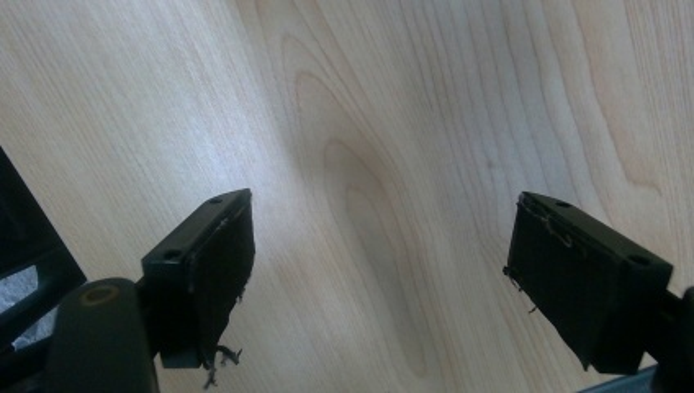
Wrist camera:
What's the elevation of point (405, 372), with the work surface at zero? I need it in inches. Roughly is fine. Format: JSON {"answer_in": 0}
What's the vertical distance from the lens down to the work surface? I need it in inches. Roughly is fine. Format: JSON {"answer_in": 6}
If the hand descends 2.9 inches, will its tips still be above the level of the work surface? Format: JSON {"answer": false}
